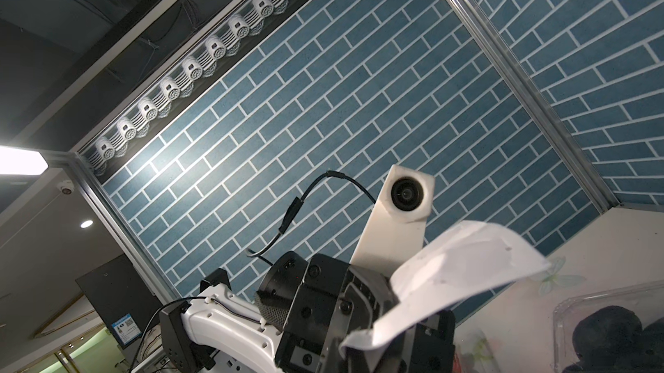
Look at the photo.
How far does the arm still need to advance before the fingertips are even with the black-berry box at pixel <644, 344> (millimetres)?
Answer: 152 mm
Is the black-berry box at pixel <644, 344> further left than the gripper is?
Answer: no
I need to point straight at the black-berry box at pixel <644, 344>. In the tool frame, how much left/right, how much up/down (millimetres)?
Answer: 352 mm right, 204 mm down
